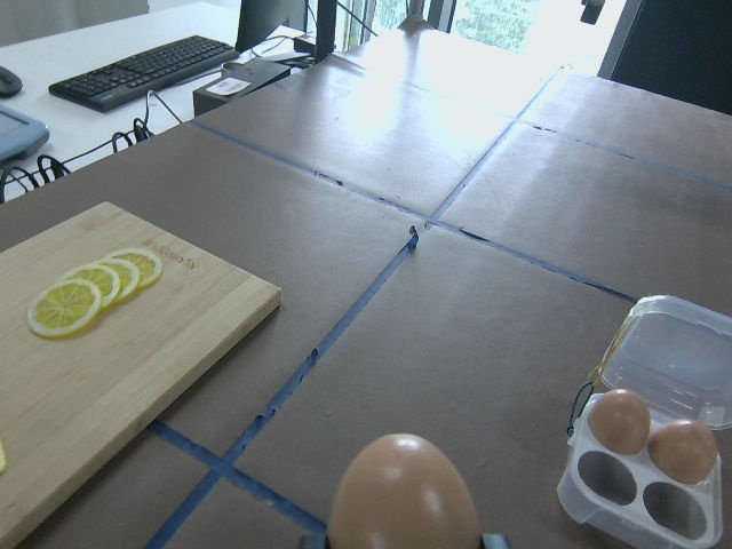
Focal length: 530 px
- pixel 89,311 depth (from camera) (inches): 18
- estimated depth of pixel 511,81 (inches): 45
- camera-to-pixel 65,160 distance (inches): 33
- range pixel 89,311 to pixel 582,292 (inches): 20
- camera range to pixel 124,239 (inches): 21
